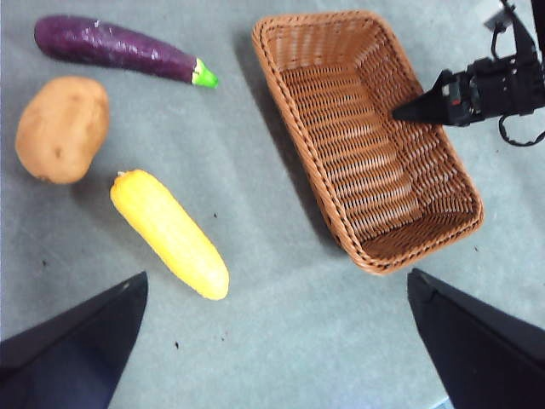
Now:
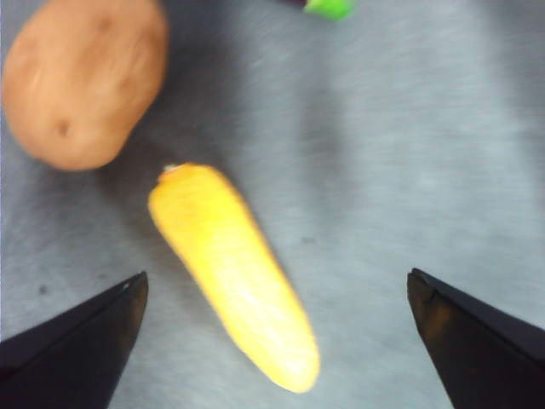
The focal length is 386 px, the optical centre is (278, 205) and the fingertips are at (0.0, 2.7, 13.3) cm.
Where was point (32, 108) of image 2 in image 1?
[40, 143]
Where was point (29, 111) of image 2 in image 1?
[38, 145]
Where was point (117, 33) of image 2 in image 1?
[83, 101]
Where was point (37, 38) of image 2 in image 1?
[39, 107]
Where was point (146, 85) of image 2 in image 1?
[100, 128]
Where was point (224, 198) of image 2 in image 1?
[156, 185]
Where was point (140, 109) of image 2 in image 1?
[98, 143]
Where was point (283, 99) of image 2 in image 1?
[184, 135]
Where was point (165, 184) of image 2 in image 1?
[119, 181]
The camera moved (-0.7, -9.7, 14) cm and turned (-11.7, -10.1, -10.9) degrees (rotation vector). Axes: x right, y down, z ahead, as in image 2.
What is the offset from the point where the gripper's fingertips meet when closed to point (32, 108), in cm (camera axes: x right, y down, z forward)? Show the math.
Same point in image 1: (40, 143)
Lens distortion: small
Corrected for the turn = (40, 143) rotated by (11.7, 10.1, 10.9) degrees = (136, 30)
Parallax in x = 136 − 32 = 104 px
Pixels from centre = 136 − 278 = -142 px
Depth = (focal length × move right − pixels from centre × move ahead) ÷ parallax = (386 × (-0.7) − (-142) × 14) ÷ 104 = (-270.2 − (-1988)) ÷ 104 = 1717.8 ÷ 104 = 16.5 cm
Right of the camera = (x − centre x) × depth ÷ focal length = (32 − 278) × 16.5 ÷ 386 = -10.5 cm
Down from the camera = (y − centre y) × depth ÷ focal length = (108 − 205) × 16.5 ÷ 386 = -4.1 cm
Offset = (right, down, depth) − fingertips = (-10.5, -4.1, 16.5) − (0.0, 2.7, 13.3) = (-10.5, -6.8, 3.2) cm
Is that point where the fingertips would close? no
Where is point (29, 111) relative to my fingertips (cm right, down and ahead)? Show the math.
Same point in image 1: (38, 145)
Lens distortion: small
Corrected for the turn = (38, 145) rotated by (11.7, 10.1, 10.9) degrees = (134, 32)
Parallax in x = 134 − 29 = 105 px
Pixels from centre = 134 − 278 = -144 px
Depth = (focal length × move right − pixels from centre × move ahead) ÷ parallax = (386 × (-0.7) − (-144) × 14) ÷ 105 = (-270.2 − (-2016)) ÷ 105 = 1745.8 ÷ 105 = 16.6 cm
Right of the camera = (x − centre x) × depth ÷ focal length = (29 − 278) × 16.6 ÷ 386 = -10.7 cm
Down from the camera = (y − centre y) × depth ÷ focal length = (111 − 205) × 16.6 ÷ 386 = -4.0 cm
Offset = (right, down, depth) − fingertips = (-10.7, -4.0, 16.6) − (0.0, 2.7, 13.3) = (-10.7, -6.7, 3.3) cm
Is that point where the fingertips would close? no
